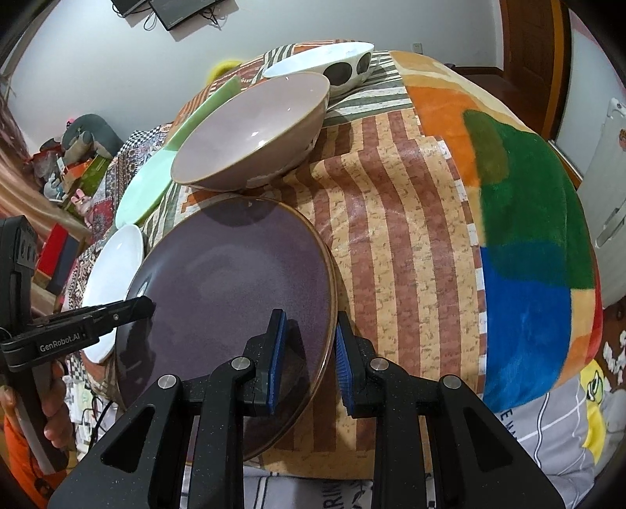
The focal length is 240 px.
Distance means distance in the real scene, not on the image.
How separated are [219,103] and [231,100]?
16 millimetres

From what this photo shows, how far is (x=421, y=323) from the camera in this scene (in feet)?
0.382

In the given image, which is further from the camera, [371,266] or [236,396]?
[371,266]

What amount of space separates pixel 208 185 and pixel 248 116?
119 mm

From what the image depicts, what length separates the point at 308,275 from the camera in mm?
130

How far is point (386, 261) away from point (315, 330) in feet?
0.186

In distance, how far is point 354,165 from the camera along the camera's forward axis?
5.37 inches

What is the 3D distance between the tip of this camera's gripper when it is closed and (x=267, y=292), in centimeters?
3.1

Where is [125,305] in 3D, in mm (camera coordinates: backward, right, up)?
(-150, -143, -36)

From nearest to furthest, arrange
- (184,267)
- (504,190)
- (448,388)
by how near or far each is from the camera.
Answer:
(448,388)
(504,190)
(184,267)

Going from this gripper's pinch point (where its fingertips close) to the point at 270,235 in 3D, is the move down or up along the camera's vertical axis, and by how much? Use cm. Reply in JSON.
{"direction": "up", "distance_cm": 5.3}

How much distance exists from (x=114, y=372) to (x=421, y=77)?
0.469 metres

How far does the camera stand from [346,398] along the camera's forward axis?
72 millimetres

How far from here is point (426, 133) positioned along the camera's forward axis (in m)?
0.154

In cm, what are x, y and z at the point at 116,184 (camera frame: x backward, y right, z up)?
(-73.2, -78.5, 31.3)

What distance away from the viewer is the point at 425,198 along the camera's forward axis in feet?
0.397

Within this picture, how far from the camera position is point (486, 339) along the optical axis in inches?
3.87

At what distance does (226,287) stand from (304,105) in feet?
0.536

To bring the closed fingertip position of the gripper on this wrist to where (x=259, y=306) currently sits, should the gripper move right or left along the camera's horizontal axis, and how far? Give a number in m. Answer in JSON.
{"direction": "left", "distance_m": 0.028}

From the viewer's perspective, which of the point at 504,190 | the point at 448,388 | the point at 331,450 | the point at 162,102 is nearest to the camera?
the point at 448,388

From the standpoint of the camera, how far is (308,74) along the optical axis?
172 mm

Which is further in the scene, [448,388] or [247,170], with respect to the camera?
[247,170]

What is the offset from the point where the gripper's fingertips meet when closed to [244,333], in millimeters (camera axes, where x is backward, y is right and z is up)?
(-5, -37, -6)

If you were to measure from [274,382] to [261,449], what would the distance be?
0.170 ft

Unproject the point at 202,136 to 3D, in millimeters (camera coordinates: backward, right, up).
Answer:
(-212, -108, 129)

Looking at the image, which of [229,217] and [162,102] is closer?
[229,217]

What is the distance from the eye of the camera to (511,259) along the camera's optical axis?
4.40 inches
